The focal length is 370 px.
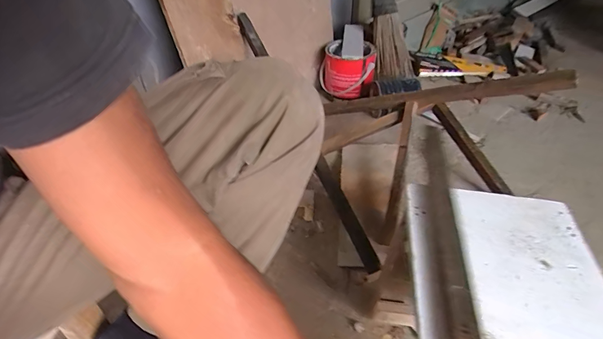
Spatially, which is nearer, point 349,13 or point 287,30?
point 287,30

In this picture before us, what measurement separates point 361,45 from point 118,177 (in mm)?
1020

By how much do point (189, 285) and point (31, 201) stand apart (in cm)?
23.8

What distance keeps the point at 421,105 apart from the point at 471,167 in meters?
0.194

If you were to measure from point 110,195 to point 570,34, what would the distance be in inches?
68.44

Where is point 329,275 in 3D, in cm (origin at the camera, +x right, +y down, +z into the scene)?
(5.8, 21.5, 74.5)

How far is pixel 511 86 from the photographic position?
26.59 inches

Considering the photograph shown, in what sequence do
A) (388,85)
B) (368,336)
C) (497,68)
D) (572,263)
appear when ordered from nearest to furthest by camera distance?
(572,263), (368,336), (388,85), (497,68)

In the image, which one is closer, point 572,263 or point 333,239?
point 572,263

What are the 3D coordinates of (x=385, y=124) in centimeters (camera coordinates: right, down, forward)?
(18.8, -10.2, 82.5)

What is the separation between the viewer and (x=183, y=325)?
22.5 cm

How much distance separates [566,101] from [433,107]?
1.841 ft

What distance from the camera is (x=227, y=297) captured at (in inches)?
9.01

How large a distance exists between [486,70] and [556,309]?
1.086 metres

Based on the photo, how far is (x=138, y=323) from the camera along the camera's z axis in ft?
1.528

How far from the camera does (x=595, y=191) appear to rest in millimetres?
821

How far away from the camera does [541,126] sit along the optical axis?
1083mm

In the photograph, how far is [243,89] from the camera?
0.337m

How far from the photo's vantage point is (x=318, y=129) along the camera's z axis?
369 mm

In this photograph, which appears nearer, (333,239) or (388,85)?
(333,239)

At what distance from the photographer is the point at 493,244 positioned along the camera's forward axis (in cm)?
46.4

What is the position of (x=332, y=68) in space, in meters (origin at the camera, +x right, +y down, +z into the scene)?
(0.093, -0.305, 1.109)

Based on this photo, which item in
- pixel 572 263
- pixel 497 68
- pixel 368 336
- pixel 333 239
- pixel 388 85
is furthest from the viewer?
pixel 497 68
